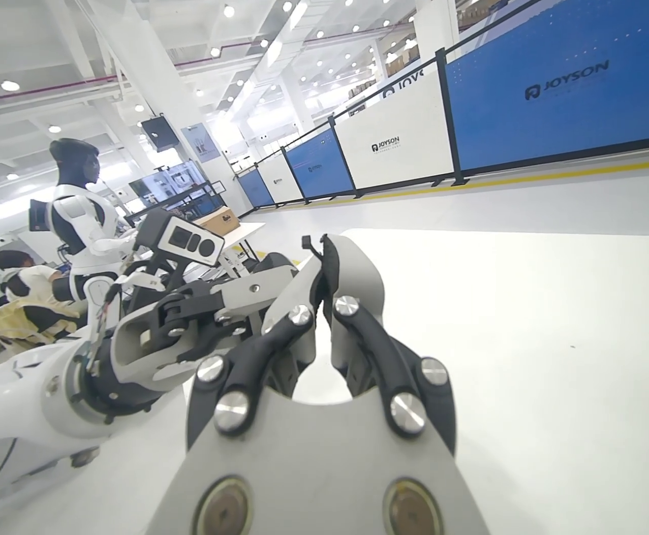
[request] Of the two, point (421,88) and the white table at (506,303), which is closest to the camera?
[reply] The white table at (506,303).
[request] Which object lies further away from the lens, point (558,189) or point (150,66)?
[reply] Point (150,66).
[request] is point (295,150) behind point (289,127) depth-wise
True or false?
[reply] False.
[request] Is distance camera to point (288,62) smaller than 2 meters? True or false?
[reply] False.
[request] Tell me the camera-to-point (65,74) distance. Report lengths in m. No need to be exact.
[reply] Approx. 4.1 meters.
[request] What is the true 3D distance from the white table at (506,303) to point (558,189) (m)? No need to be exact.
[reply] Approx. 1.9 meters.
